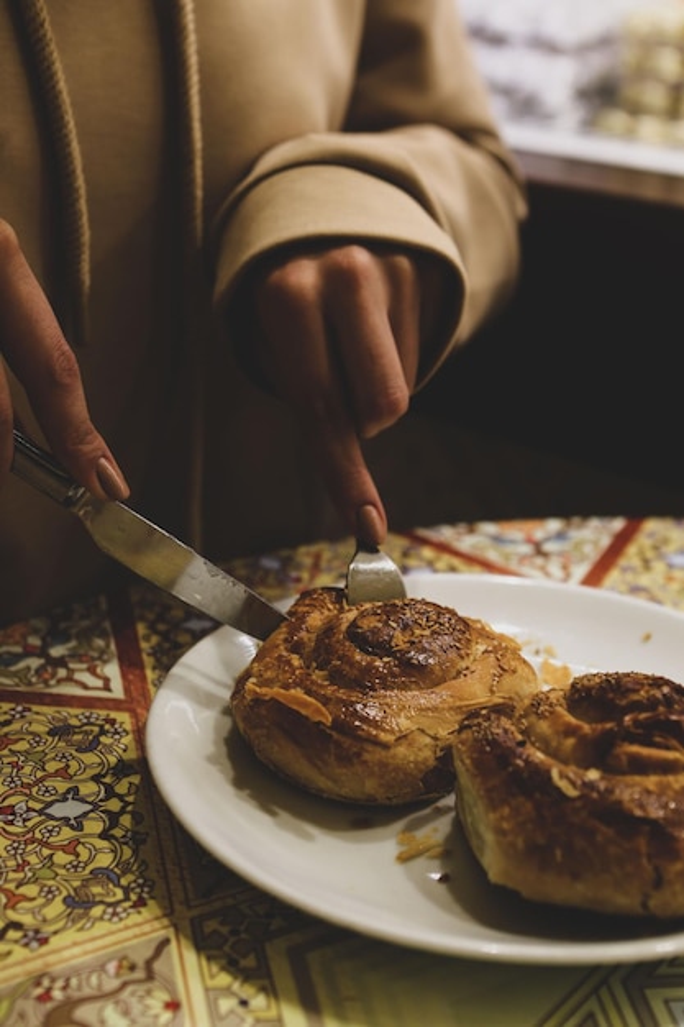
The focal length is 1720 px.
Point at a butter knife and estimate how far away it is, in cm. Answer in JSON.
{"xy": [146, 548], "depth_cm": 61.7}
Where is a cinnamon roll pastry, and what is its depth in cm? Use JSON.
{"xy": [373, 696], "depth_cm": 58.5}
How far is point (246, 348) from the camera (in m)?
0.75
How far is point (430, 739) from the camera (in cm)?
57.8
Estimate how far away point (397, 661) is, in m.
0.59
